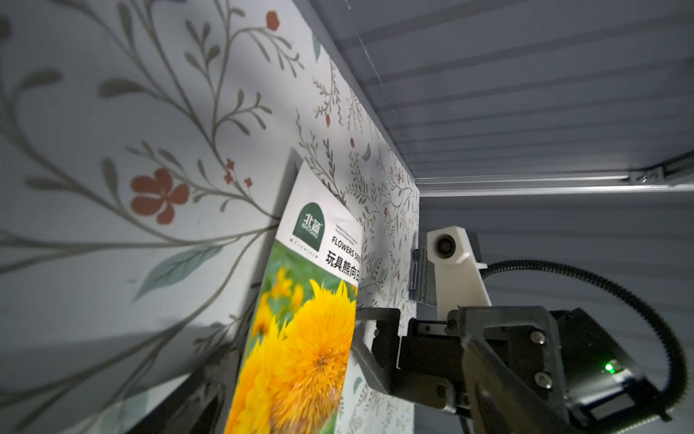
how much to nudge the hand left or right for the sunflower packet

left: 29 mm

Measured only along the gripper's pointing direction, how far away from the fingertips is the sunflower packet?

7 mm

